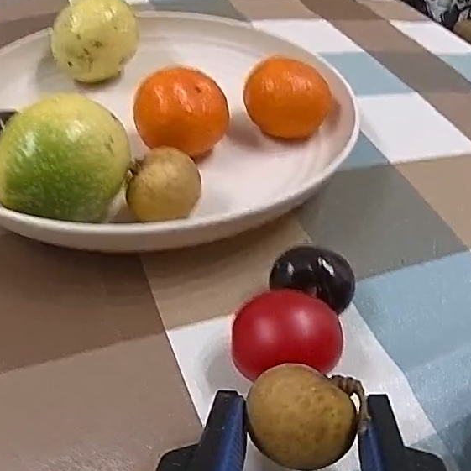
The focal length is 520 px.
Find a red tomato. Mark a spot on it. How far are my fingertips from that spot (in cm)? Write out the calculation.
Where the fingertips would meet: at (300, 408), depth ≈ 13.1 cm
Red tomato: at (280, 325), depth ≈ 16.7 cm
Ahead = object depth − fingertip depth = 16.7 − 13.1 = 3.6 cm
Right of the fingertips ≈ -0.6 cm
Down from the fingertips ≈ -1.8 cm
Straight-line distance = √(ahead² + right² + down²) = √(3.6² + (-0.6)² + (-1.8)²) = 4.1 cm
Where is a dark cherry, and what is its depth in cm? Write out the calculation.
Position in the image: (308, 268)
Opposite edges: (276, 260), (354, 289)
Size in the image = √((354 − 276)² + (289 − 260)²) = 83 px
Physical size ≈ 3.1 cm
Depth = focal length × physical size / size in the image = 520 × 3.1 / 83 = 19.4 cm
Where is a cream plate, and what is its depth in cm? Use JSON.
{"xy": [257, 177], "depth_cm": 25.6}
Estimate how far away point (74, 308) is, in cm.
19.3
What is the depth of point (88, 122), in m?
0.186
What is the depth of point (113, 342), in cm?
18.6
